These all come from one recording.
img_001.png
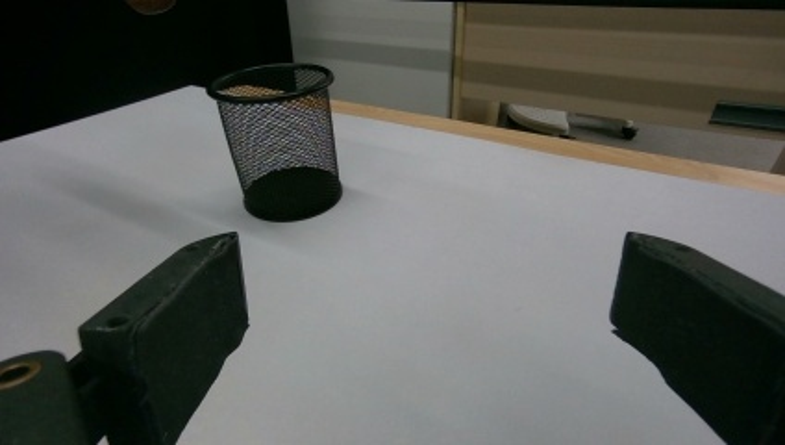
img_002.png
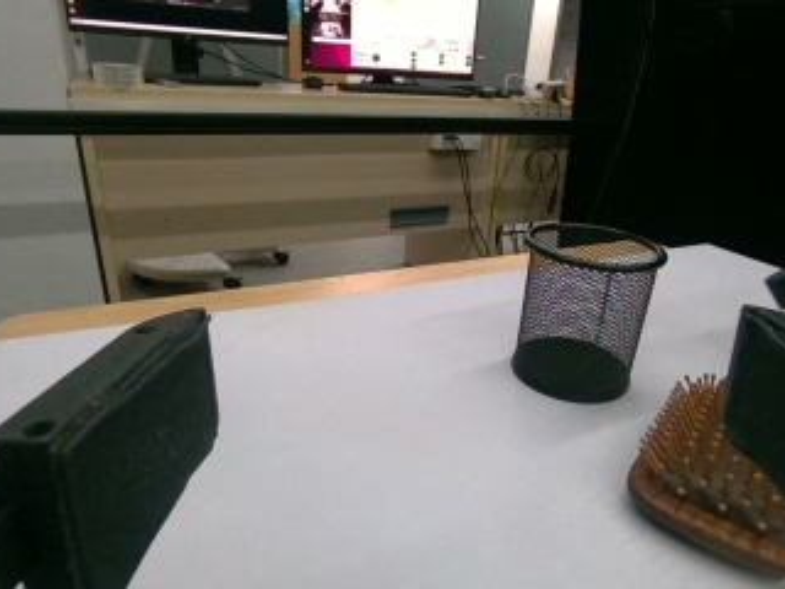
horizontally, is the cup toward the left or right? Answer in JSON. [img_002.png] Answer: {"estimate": "right"}
